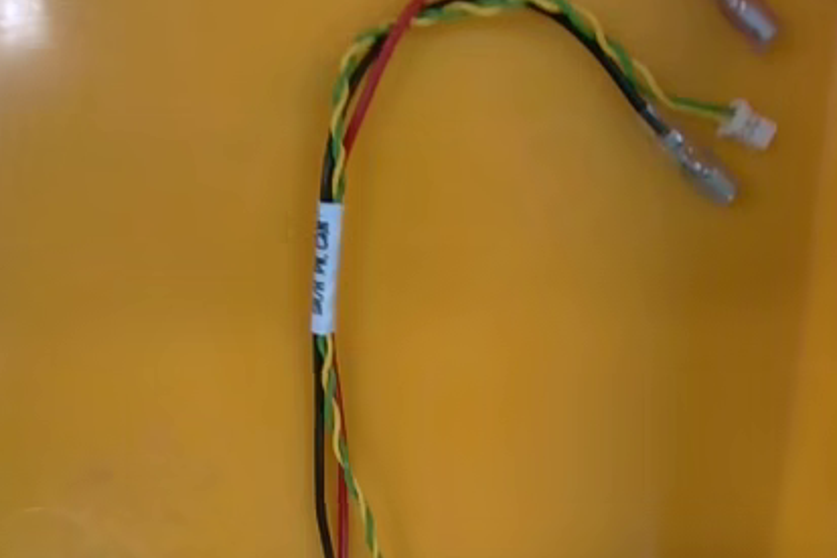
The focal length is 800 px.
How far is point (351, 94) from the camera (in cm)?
13.6
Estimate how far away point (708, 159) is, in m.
0.136
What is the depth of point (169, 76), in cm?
14.1
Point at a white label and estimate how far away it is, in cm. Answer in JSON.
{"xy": [331, 218], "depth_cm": 13.9}
